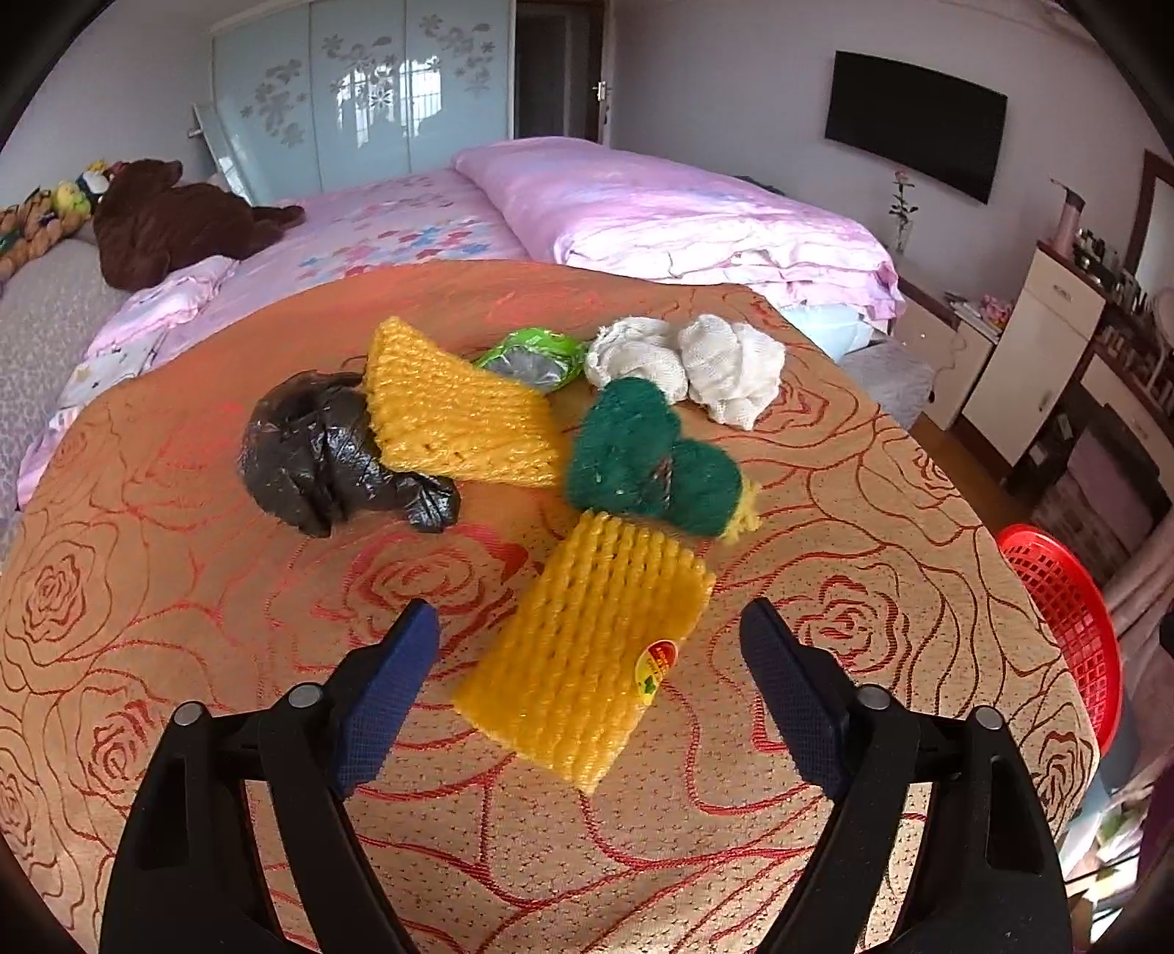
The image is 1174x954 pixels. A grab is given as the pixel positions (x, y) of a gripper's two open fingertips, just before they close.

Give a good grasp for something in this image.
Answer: [[496, 594], [695, 701]]

